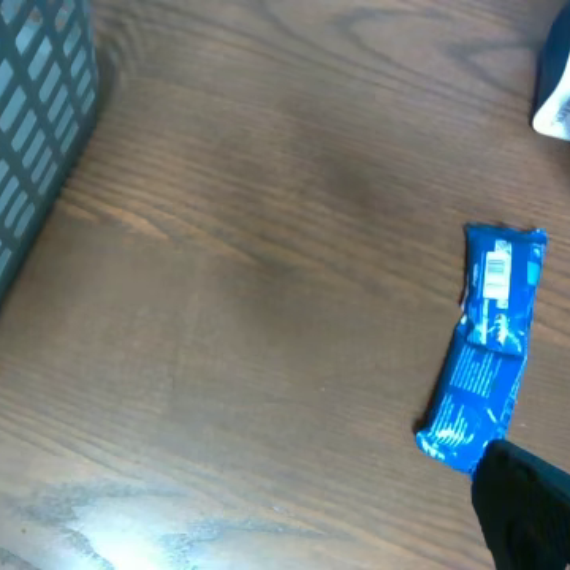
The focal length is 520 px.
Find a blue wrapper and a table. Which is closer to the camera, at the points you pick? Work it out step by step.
Blue wrapper: pixel (486, 349), depth ≈ 37.6 cm
Table: pixel (239, 238), depth ≈ 42.2 cm
Comparison: 37.6 < 42.2
Answer: blue wrapper
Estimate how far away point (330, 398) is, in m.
0.389
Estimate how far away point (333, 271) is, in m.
0.415
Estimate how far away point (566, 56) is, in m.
0.403
